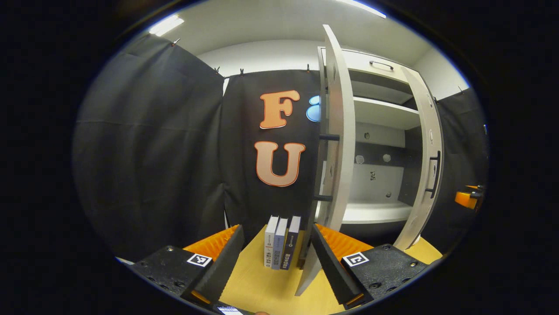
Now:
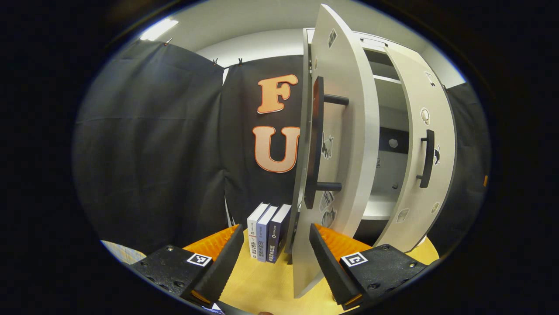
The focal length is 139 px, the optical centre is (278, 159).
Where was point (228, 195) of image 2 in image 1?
[228, 209]
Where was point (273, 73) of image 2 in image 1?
[275, 88]
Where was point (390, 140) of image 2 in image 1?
[384, 155]
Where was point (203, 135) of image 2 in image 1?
[204, 148]
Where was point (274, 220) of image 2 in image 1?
[291, 231]
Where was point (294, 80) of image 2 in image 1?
[296, 96]
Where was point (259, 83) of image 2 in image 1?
[261, 97]
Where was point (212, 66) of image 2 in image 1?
[214, 75]
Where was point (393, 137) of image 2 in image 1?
[387, 153]
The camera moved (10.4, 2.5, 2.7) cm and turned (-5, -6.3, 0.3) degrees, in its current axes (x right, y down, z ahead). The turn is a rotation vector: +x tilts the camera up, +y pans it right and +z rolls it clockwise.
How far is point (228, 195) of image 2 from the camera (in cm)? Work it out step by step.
Same point in image 1: (228, 209)
Lens distortion: too large to triangulate
Depth ≈ 92.8 cm
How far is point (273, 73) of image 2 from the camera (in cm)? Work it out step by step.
Same point in image 1: (275, 88)
Lens distortion: too large to triangulate
Depth ≈ 79.8 cm
